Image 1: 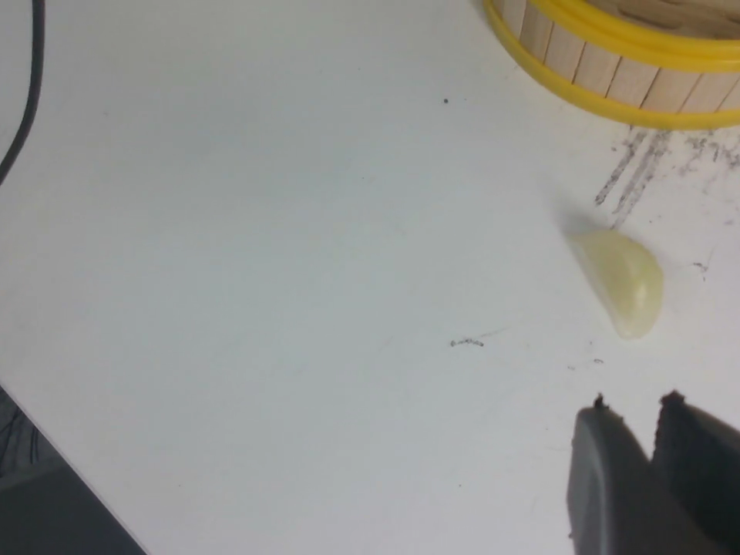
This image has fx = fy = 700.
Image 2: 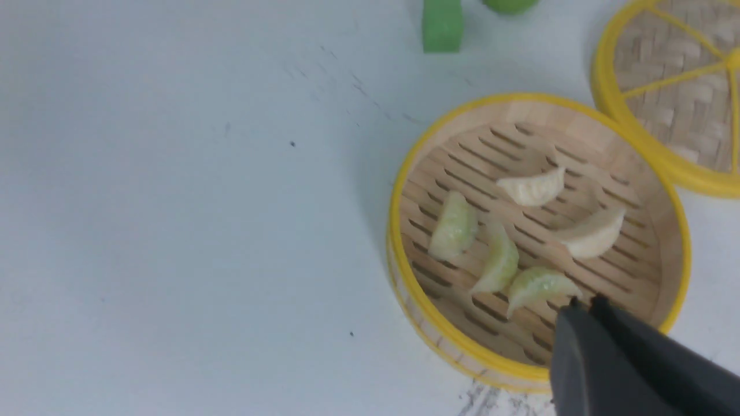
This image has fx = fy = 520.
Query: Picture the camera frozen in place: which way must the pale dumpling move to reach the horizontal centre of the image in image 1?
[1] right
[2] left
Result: [2]
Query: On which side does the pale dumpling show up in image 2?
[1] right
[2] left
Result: [1]
